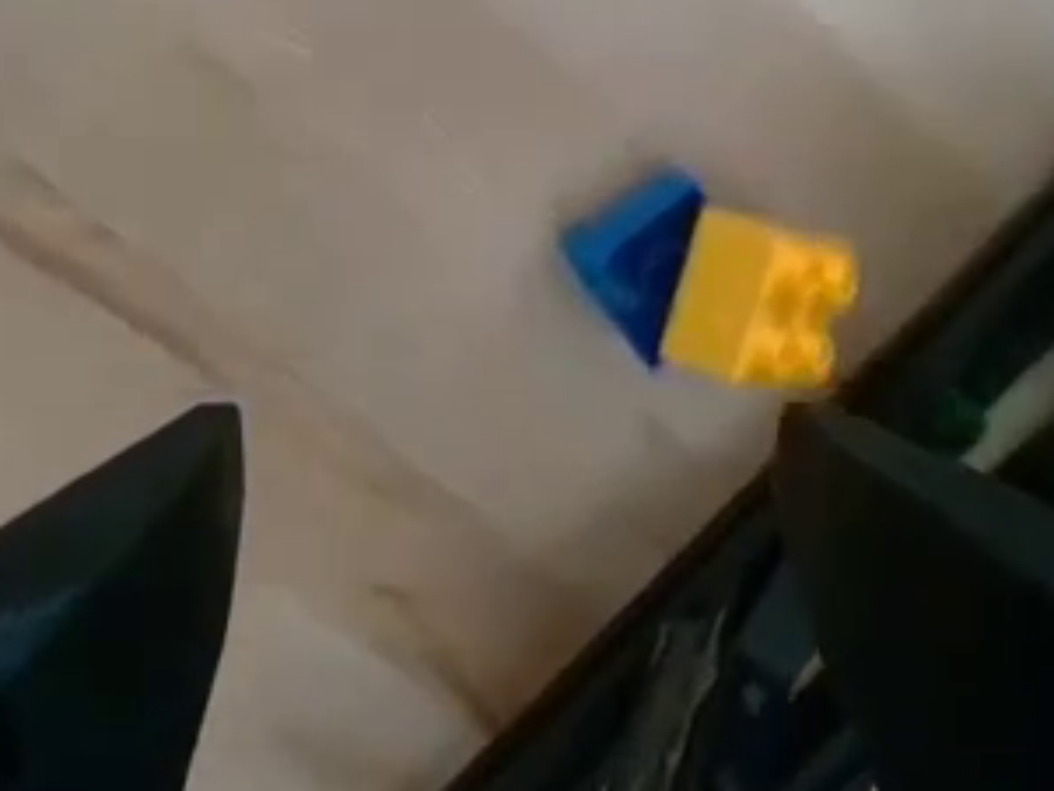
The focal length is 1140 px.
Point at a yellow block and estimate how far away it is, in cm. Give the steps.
Position in the image: (768, 281)
Endpoints: (740, 384), (784, 233)
Span in pixels = √((784 - 740)² + (384 - 233)²) = 157 px
True span ≈ 3.2 cm
Depth = focal length · true span / span in pixels = 1140 · 3.2 / 157 = 23.2 cm
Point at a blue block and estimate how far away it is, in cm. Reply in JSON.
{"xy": [621, 243], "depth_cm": 24.7}
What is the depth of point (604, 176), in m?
0.265
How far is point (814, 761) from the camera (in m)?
0.259
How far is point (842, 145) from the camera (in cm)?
26.5
